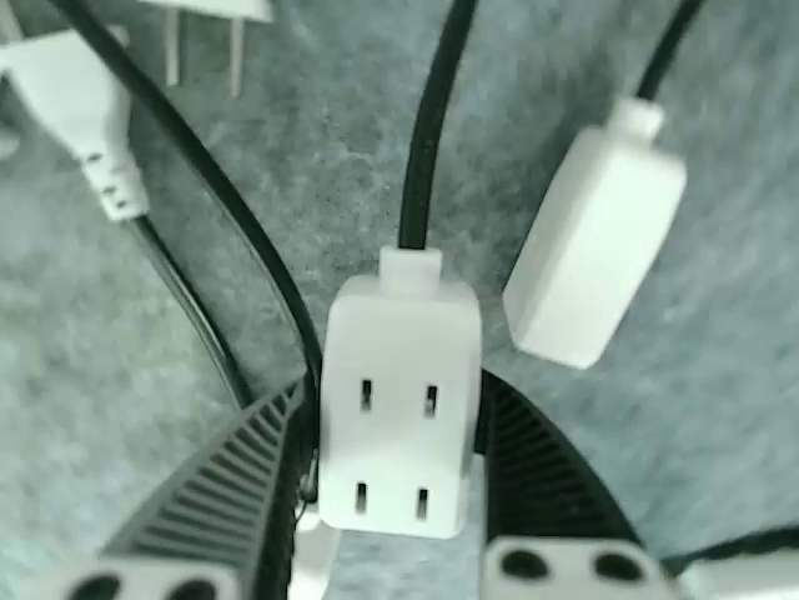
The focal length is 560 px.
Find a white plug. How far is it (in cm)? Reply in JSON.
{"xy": [606, 215], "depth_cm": 11.5}
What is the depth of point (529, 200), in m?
0.14
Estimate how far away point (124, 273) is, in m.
0.14
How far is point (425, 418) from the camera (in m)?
0.11
